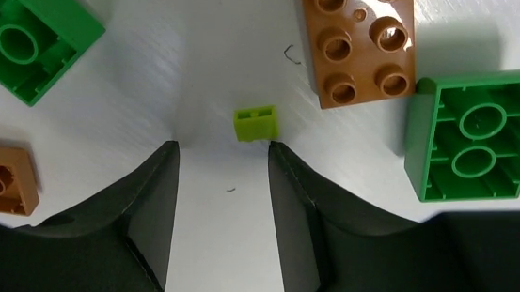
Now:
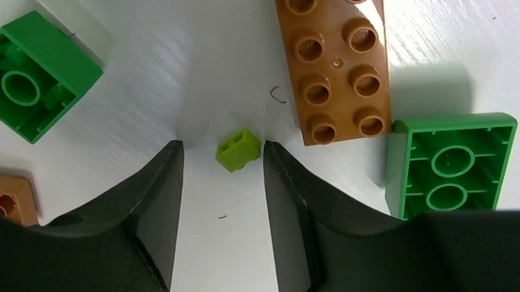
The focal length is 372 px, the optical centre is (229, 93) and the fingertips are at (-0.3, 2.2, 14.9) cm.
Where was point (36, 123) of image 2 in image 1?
[34, 83]
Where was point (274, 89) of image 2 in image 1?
[288, 49]
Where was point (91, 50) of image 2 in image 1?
[92, 6]
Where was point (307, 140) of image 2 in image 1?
[324, 103]
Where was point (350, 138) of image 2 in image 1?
[371, 99]
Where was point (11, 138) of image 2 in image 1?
[8, 104]
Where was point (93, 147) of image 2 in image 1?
[95, 115]
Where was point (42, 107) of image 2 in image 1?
[40, 70]
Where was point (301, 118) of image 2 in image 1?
[317, 79]
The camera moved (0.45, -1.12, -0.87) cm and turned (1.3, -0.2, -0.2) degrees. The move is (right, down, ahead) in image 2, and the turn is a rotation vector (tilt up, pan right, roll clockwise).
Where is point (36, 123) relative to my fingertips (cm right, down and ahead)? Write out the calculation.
In image 1: (34, 83)
Lens distortion: small
Without the rotation = (34, 83) rotated by (-1.3, 0.2, 0.2) degrees = (36, 91)
Shift in y = 91 - 123 = -32 px
Pixels from centre = 91 - 93 = -2 px
Depth = (focal length × move down - pixels from centre × move ahead) / shift = (372 × (-1.12) - (-2) × (-0.87)) / (-32) = (-416.64 - 1.74) / (-32) = -418.38 / (-32) = 13.1 cm
Right of the camera = (x - centre x) × depth / focal length = (36 - 229) × 13.1 / 372 = -6.8 cm
Down from the camera = (y - centre y) × depth / focal length = (123 - 93) × 13.1 / 372 = 1.1 cm
Offset = (right, down, depth) - fingertips = (-6.8, 1.1, 13.1) - (-0.3, 2.2, 14.9) = (-6.5, -1.1, -1.8) cm
If I closed now, would that point be between the fingertips? no
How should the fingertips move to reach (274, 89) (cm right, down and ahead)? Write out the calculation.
In image 1: (288, 49)
Lens distortion: small
Without the rotation = (288, 49) rotated by (-1.3, 0.2, 0.2) degrees = (289, 58)
Shift in y = 58 - 89 = -31 px
Pixels from centre = 58 - 93 = -35 px
Depth = (focal length × move down - pixels from centre × move ahead) / shift = (372 × (-1.12) - (-35) × (-0.87)) / (-31) = (-416.64 - 30.45) / (-31) = -447.09 / (-31) = 14.4 cm
Right of the camera = (x - centre x) × depth / focal length = (274 - 229) × 14.4 / 372 = 1.7 cm
Down from the camera = (y - centre y) × depth / focal length = (89 - 93) × 14.4 / 372 = -0.2 cm
Offset = (right, down, depth) - fingertips = (1.7, -0.2, 14.4) - (-0.3, 2.2, 14.9) = (2.0, -2.4, -0.5) cm
If I closed now, would that point be between the fingertips? no
